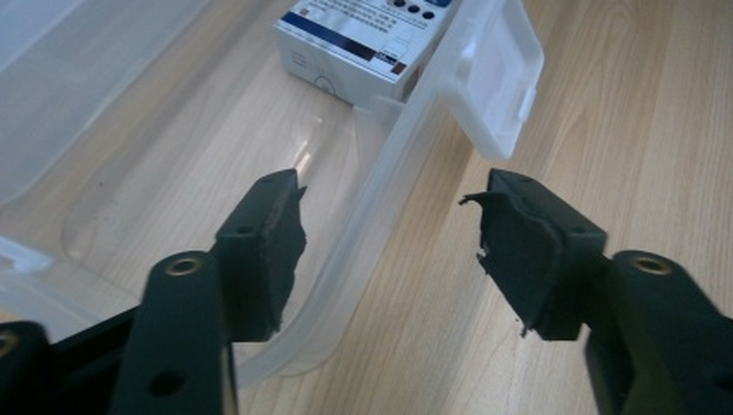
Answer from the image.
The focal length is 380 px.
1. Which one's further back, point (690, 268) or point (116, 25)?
Point (116, 25).
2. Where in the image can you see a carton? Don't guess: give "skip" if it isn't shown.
(363, 33)
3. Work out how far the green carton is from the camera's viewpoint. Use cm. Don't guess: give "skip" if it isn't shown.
skip
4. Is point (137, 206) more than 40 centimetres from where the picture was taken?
Nope.
